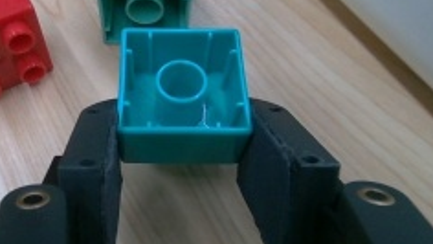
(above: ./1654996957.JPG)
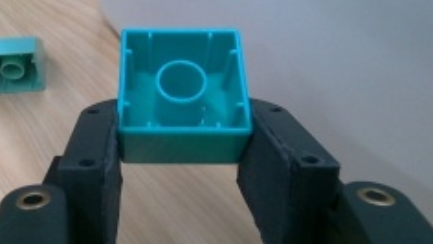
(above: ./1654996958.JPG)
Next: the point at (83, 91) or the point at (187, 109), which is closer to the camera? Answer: The point at (187, 109) is closer.
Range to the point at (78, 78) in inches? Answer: Approximately 9.2 inches.
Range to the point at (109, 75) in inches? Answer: 9.4 inches, roughly.
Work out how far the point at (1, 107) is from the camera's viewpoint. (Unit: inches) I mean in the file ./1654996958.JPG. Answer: Close to 8.3 inches.
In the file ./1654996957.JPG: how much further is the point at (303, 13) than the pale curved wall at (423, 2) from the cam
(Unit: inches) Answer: 1.4 inches, approximately.
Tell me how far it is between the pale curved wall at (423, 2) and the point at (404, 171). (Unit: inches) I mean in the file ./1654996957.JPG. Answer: I get 2.0 inches.
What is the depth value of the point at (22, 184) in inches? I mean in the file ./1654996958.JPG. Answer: It's 7.4 inches away.
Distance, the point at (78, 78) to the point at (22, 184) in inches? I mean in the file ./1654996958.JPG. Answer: About 3.0 inches.
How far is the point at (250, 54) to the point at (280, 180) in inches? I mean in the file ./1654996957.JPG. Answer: That's roughly 3.2 inches.
